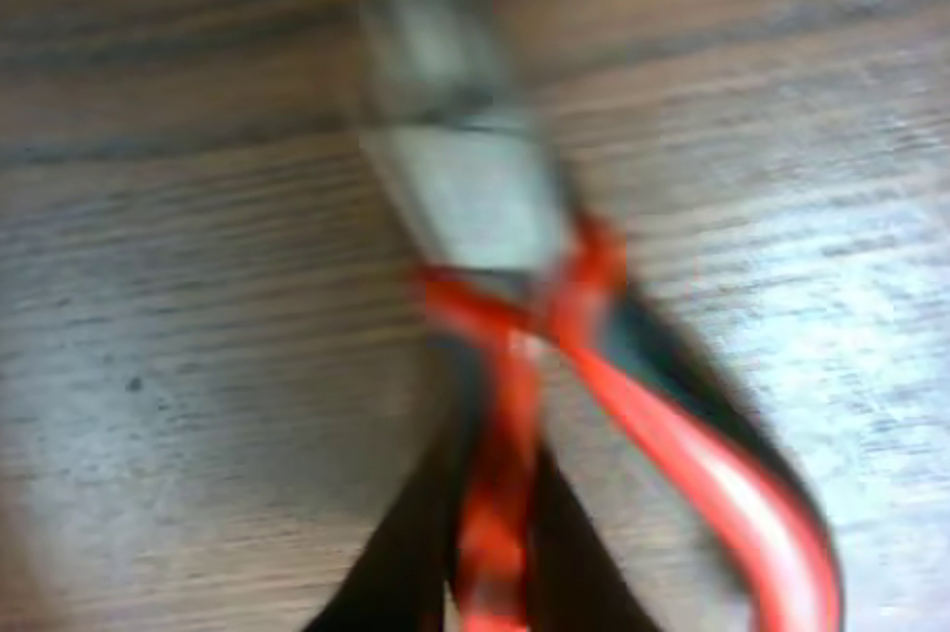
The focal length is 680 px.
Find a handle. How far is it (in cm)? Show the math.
Position in the image: (713, 455)
Edges: (656, 464), (732, 409)
Apparent span = √((732 − 656)² + (464 − 409)²) = 94 px
Actual span ≈ 1.3 cm
Distance from the camera = focal length × actual span ÷ apparent span = 680 × 1.3 ÷ 94 = 9.4 cm
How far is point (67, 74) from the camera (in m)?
0.072
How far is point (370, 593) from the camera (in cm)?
6.1
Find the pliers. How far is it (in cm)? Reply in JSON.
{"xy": [485, 535], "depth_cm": 9.0}
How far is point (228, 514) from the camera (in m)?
0.099
